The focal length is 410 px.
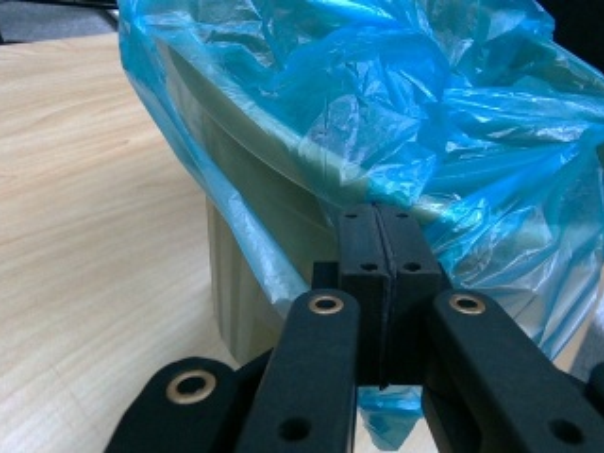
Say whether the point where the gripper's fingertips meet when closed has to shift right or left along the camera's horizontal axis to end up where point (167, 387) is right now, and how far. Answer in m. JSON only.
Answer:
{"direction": "left", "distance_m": 0.038}

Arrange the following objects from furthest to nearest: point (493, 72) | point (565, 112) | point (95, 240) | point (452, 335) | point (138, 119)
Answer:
point (138, 119), point (95, 240), point (493, 72), point (565, 112), point (452, 335)

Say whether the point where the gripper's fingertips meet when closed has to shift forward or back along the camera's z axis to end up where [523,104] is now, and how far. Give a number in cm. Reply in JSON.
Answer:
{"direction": "forward", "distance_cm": 8.4}

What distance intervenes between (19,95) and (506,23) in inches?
16.37

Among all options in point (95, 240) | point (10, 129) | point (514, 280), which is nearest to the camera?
point (514, 280)

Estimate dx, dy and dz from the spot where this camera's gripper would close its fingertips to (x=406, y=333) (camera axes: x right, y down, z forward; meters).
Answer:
(0.002, 0.015, -0.030)

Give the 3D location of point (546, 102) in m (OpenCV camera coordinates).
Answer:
(0.122, -0.062, 0.195)

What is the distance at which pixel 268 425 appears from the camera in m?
0.049

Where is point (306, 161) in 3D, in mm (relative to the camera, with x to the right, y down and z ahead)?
(2, -19, 118)

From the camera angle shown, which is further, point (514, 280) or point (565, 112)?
point (565, 112)

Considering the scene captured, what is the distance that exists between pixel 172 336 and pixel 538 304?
0.220 m

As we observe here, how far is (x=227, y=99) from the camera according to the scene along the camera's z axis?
0.123 meters

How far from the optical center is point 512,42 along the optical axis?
0.229 meters

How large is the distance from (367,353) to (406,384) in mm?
11

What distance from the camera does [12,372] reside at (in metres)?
0.239

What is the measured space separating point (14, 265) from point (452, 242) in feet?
0.937

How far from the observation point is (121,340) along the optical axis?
10.33 inches

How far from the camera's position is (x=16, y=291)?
27.0 cm

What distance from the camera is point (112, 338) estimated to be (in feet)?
0.860

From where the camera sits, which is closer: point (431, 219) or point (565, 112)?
point (431, 219)

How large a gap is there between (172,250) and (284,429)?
282 millimetres

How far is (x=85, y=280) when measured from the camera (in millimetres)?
285

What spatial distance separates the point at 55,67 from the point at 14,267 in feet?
0.840

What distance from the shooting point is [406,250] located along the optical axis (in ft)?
0.284

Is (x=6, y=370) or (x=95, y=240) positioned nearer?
(x=6, y=370)

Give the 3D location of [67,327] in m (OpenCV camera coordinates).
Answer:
(-0.144, 0.062, 0.261)

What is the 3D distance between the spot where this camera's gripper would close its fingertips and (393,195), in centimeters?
3.0
